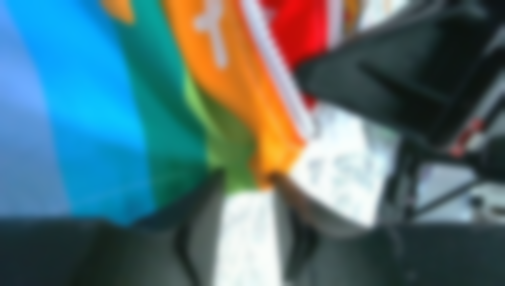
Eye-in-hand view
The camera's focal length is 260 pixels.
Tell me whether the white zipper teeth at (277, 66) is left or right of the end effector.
Right.
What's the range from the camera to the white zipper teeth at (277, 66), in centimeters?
Roughly 11.0 centimetres.
